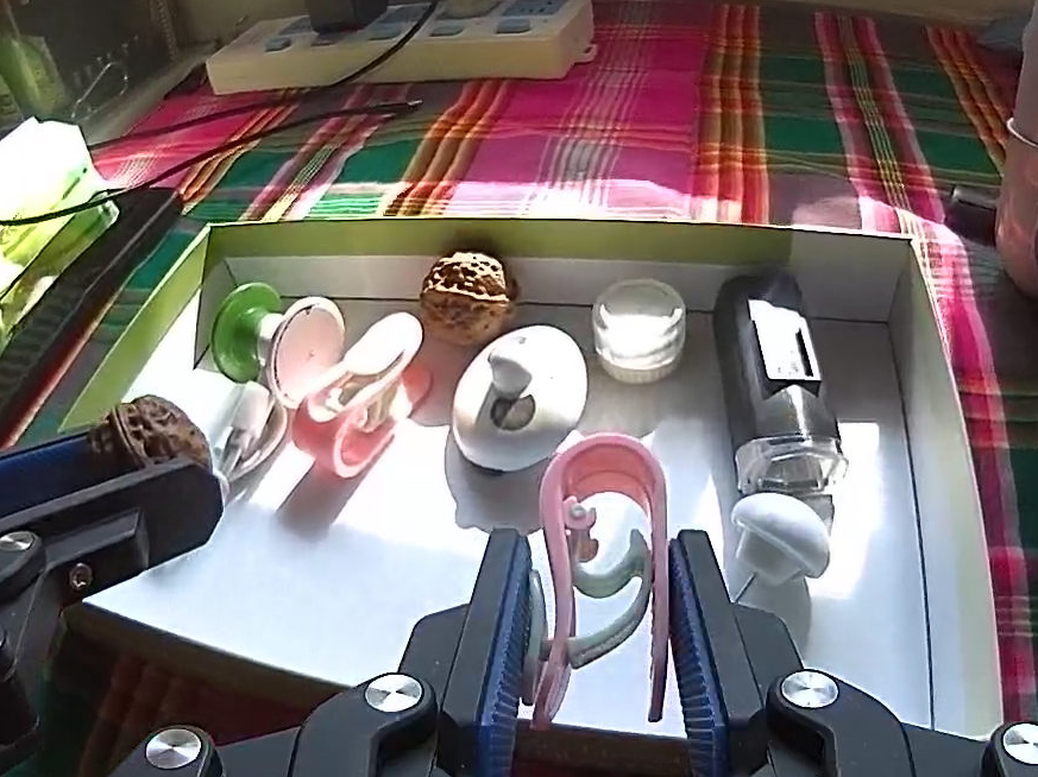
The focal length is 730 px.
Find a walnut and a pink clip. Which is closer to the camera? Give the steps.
Walnut: pixel (466, 303), depth ~ 21.2 cm
Pink clip: pixel (605, 463), depth ~ 12.4 cm
Compare the depths: 12.4 < 21.2
Closer: pink clip
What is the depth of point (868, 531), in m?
0.173
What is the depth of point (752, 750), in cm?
7.1
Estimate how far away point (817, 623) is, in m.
0.159
